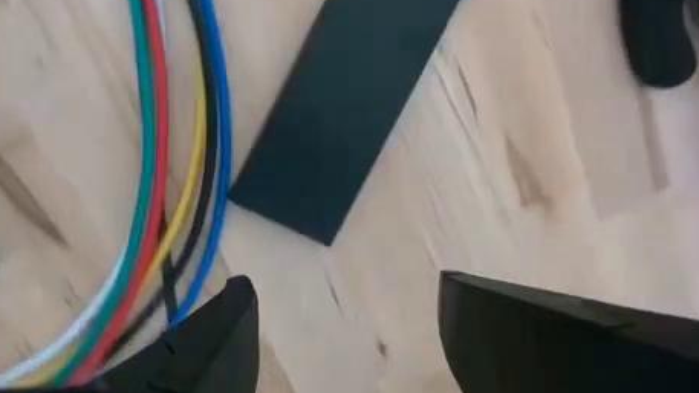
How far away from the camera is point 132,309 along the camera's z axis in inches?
8.35

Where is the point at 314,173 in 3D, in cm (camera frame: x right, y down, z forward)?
(-1.6, -1.0, 21.5)

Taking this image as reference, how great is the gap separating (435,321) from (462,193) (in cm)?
6.6

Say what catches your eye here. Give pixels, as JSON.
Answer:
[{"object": "cables", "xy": [165, 144]}]

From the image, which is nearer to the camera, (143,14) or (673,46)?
(143,14)

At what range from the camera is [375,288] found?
0.791 ft

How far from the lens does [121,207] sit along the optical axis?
20.4 cm

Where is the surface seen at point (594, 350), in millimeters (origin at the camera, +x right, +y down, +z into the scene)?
(31, 20, 66)

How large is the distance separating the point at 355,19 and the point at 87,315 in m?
0.173

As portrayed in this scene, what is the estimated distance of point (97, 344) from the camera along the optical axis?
210 millimetres

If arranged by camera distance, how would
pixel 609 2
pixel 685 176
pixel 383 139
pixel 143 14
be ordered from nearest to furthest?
pixel 143 14, pixel 383 139, pixel 609 2, pixel 685 176

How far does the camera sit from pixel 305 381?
0.241m

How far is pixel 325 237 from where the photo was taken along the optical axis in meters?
0.222

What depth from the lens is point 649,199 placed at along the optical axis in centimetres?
26.9

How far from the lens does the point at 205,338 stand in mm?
71

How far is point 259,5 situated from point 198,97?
1.80 inches

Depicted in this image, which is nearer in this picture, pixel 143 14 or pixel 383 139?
pixel 143 14

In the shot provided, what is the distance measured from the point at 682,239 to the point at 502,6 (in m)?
0.161
